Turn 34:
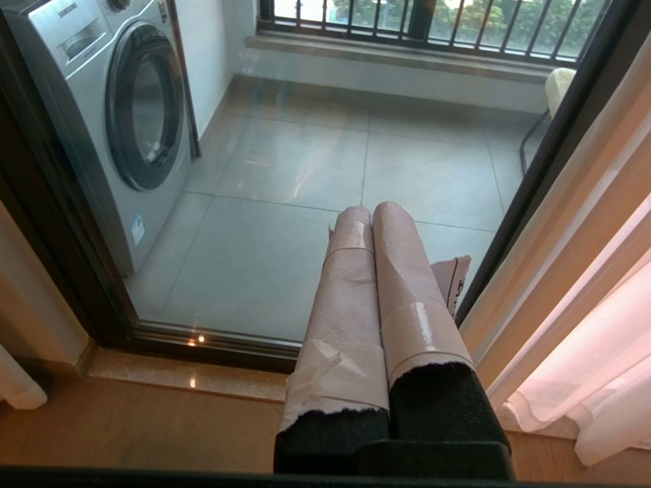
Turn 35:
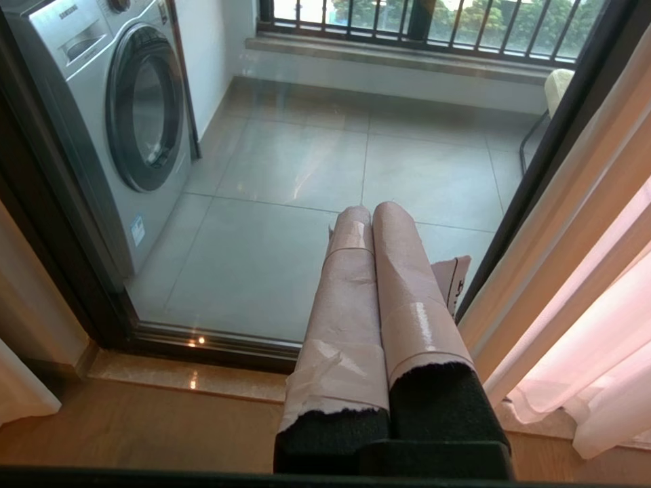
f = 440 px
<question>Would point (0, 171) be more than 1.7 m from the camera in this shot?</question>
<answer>no</answer>
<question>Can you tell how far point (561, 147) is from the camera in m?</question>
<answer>around 0.567 m</answer>
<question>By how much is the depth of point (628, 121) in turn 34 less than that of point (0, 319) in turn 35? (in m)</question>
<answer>0.535 m</answer>
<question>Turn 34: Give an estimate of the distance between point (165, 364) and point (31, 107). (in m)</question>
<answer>around 0.638 m</answer>
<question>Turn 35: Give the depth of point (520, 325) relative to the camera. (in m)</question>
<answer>around 0.635 m</answer>
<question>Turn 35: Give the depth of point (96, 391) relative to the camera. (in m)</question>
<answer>around 1.048 m</answer>
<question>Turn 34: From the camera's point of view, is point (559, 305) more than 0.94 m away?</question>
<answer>no</answer>
